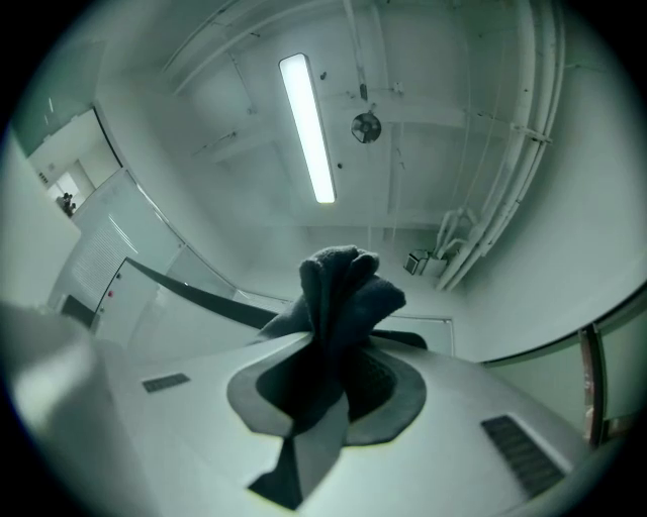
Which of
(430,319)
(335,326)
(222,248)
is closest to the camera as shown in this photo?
(335,326)

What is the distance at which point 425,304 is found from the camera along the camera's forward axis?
186.2 centimetres

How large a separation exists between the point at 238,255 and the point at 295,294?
4.347ft

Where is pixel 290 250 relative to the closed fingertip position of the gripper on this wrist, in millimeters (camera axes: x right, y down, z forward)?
(-715, -223, 2656)

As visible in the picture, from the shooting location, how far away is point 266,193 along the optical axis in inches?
92.40

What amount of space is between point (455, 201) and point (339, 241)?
1864 mm

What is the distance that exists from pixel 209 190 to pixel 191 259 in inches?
41.97

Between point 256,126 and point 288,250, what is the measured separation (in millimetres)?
2024

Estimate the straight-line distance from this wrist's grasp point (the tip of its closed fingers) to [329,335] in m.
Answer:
0.022

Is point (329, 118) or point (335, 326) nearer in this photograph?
point (335, 326)

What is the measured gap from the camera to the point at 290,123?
142.0 centimetres

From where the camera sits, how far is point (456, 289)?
1841 mm

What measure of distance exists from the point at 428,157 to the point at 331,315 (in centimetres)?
213.0

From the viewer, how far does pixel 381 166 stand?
1.654 meters

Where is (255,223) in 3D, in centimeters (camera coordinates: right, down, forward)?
(-151.3, -74.2, 287.5)

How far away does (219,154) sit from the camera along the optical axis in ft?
5.925

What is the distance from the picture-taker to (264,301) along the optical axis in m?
2.350

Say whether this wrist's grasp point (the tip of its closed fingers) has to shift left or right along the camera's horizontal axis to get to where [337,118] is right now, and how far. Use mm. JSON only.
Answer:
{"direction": "right", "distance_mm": 88}

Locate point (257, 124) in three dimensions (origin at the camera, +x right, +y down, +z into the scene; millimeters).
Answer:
(-914, -1714, 1442)

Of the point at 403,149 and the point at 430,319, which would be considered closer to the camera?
the point at 403,149

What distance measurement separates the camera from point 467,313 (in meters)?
1.612

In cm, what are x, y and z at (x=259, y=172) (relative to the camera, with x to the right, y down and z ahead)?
(-108.2, -135.5, 203.4)

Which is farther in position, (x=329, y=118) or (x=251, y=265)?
(x=251, y=265)

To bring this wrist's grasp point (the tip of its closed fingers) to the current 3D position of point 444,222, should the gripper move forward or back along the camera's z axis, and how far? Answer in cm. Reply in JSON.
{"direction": "forward", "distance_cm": 142.5}

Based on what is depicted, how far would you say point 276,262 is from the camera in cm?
271.0

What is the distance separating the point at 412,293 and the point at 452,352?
0.959 m

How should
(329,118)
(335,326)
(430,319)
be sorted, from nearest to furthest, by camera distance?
(335,326), (329,118), (430,319)
